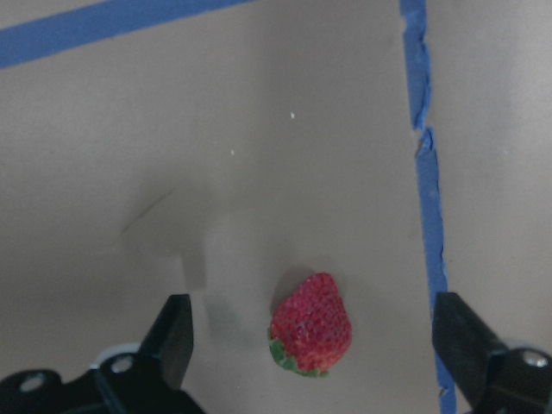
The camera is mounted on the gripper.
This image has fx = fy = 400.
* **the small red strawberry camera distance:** 15 centimeters
